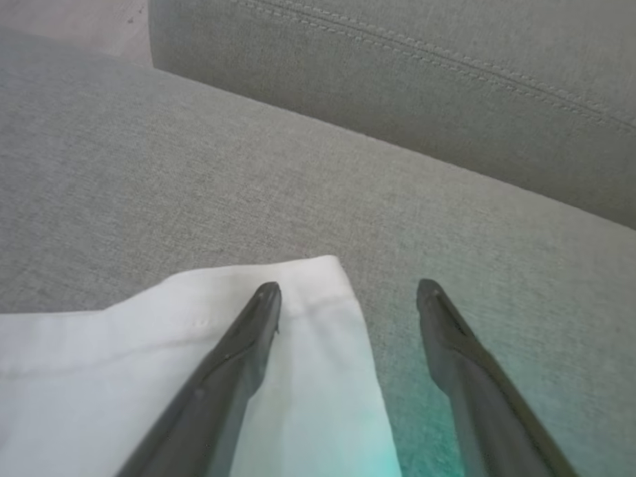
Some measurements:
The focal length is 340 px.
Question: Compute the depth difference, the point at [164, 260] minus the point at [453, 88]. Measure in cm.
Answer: Around -11.0 centimetres

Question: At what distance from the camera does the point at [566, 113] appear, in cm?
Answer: Around 21.7 centimetres

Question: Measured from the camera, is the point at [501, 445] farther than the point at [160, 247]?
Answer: No

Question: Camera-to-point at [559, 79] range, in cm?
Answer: Around 21.4 centimetres

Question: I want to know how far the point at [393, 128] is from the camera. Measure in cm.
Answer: Around 25.9 centimetres

